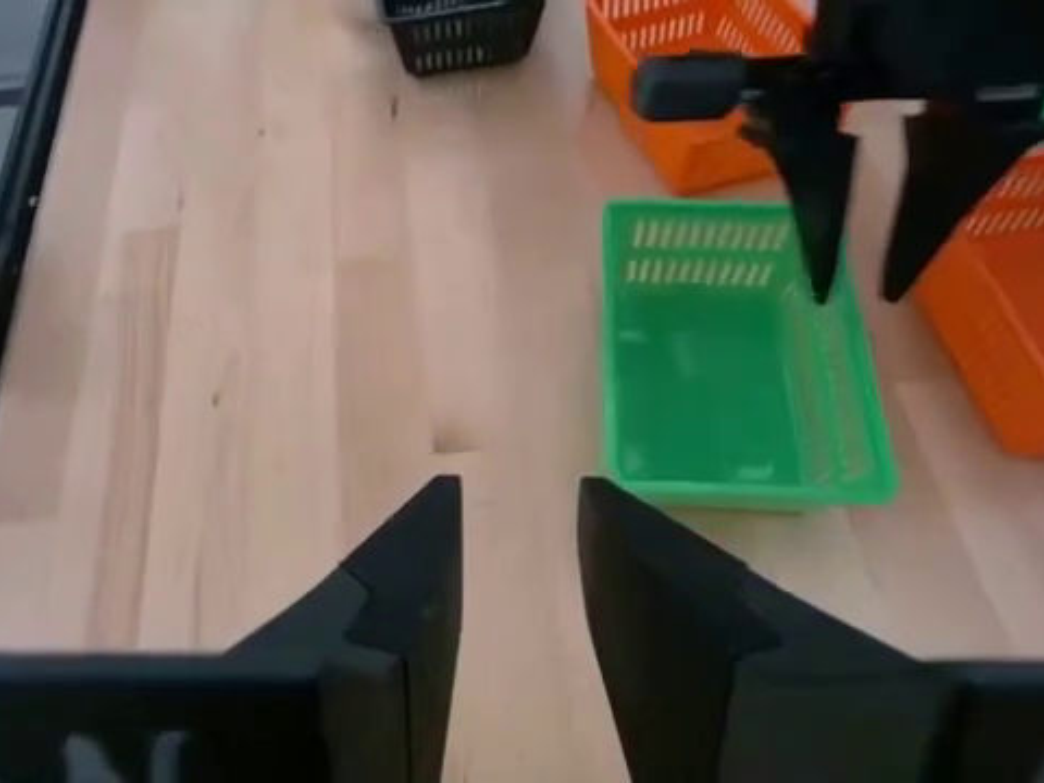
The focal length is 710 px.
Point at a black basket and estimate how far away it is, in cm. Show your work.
Location: (455, 33)
Edges: (394, 38), (533, 38)
Size in pixels = 533 - 394 = 139 px
Actual size ≈ 9.4 cm
Depth = focal length · actual size / size in pixels = 710 · 9.4 / 139 = 48.0 cm
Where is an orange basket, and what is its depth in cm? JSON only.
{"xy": [1036, 292], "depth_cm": 37.4}
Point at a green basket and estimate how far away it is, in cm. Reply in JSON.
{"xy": [747, 425], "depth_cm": 34.9}
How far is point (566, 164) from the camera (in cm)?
44.2
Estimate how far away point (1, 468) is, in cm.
36.1
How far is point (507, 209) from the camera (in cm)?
42.7
